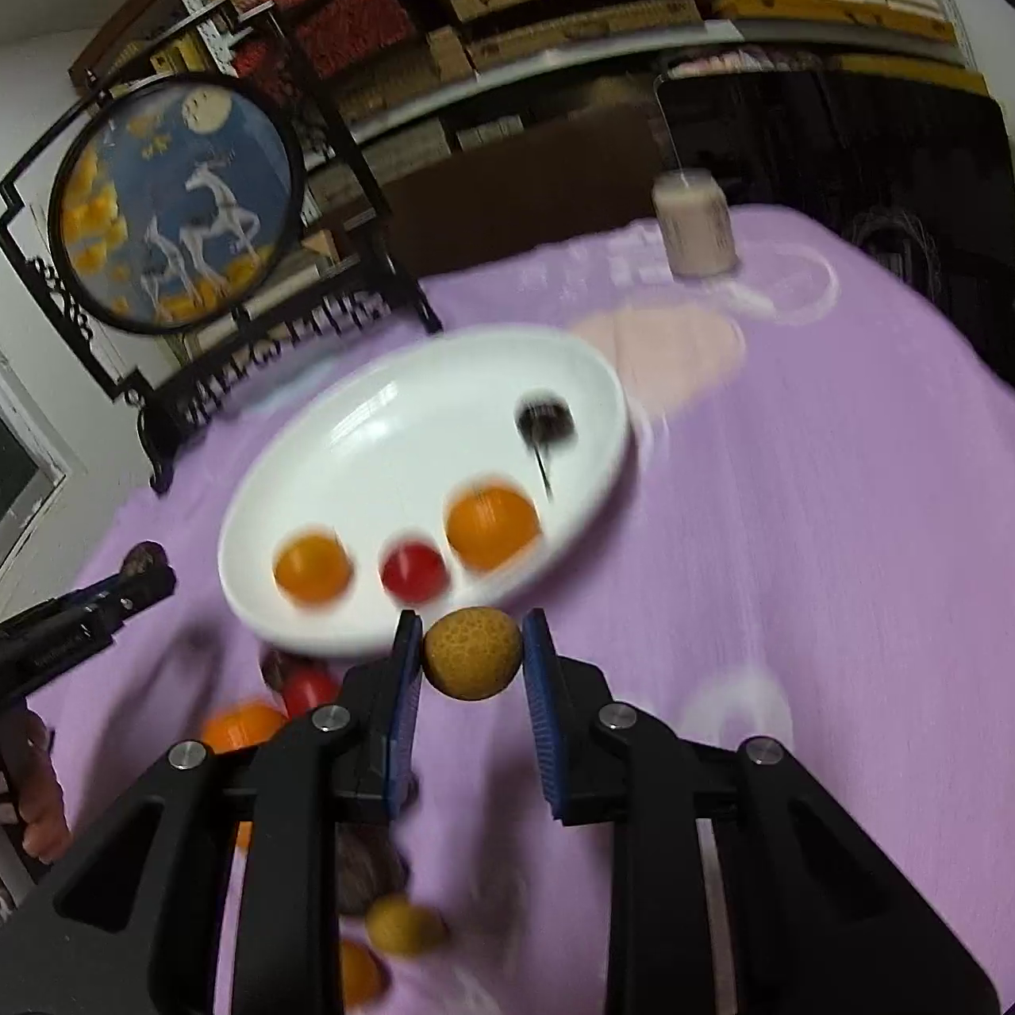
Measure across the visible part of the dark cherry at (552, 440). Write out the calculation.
True size ≈ 2.7 cm
Edges: (530, 451), (575, 430)
Apparent size = sqrt((575 - 530)^2 + (451 - 430)^2) = 50 px
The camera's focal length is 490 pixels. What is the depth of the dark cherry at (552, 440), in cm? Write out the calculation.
Distance = focal length * true size / apparent size = 490 * 2.7 / 50 = 26.5 cm
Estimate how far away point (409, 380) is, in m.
0.364
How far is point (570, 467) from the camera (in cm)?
24.9
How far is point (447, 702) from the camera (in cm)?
19.0
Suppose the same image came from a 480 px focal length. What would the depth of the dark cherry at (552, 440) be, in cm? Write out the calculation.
Distance = focal length * true size / apparent size = 480 * 2.7 / 50 = 25.9 cm
